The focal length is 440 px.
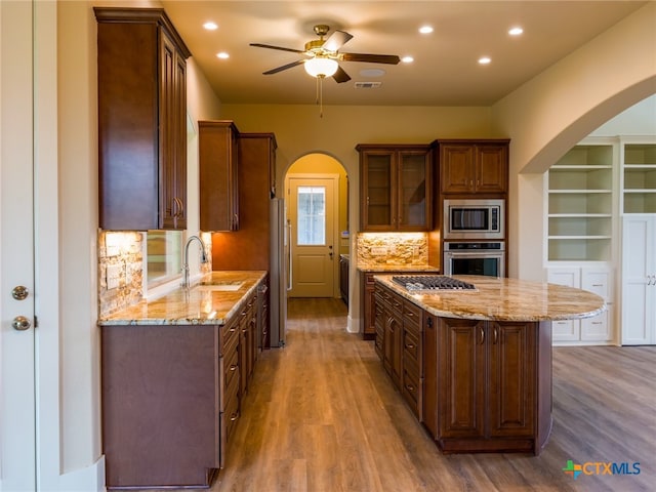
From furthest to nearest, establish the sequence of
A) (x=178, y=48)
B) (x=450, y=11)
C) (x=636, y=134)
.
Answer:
1. (x=636, y=134)
2. (x=450, y=11)
3. (x=178, y=48)

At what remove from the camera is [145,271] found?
289 cm

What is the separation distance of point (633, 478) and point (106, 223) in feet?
10.4

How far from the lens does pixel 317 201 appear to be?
29.9 ft

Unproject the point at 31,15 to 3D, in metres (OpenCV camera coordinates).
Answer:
(-1.40, -1.08, 2.05)

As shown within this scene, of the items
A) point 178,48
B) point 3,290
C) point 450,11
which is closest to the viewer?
point 3,290

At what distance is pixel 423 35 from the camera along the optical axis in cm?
374

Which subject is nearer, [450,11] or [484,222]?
[450,11]

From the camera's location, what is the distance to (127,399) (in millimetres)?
2277

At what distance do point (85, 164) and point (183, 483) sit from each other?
5.64 ft

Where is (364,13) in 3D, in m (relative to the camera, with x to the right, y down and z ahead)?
(0.28, -1.78, 3.35)

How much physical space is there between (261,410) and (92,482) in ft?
4.37

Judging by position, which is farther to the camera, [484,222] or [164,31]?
[484,222]

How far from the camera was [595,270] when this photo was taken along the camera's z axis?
16.8ft

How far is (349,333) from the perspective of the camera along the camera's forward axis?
5.89 metres

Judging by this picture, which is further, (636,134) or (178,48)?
(636,134)

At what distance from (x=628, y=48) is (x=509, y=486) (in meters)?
3.31

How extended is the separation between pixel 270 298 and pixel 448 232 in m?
2.31

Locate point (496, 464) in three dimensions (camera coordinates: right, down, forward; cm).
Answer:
(98, 127, 253)

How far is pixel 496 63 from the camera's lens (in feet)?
14.4

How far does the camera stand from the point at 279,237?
16.6 feet

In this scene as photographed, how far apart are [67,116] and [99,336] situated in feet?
3.63

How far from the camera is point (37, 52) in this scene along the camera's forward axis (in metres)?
2.07
